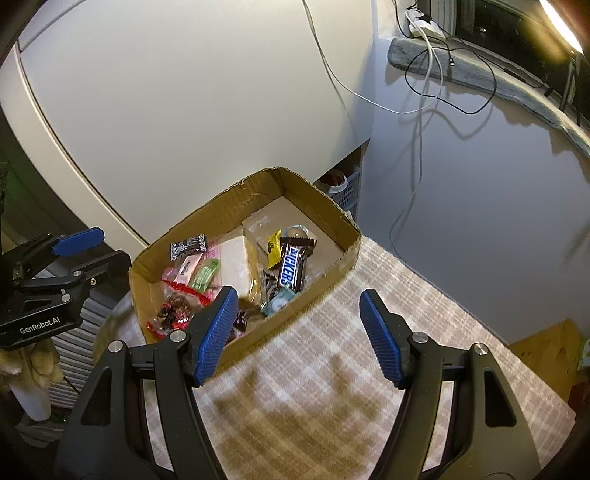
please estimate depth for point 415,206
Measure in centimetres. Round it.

66

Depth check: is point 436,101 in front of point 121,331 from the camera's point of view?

nope

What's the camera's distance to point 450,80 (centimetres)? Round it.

32

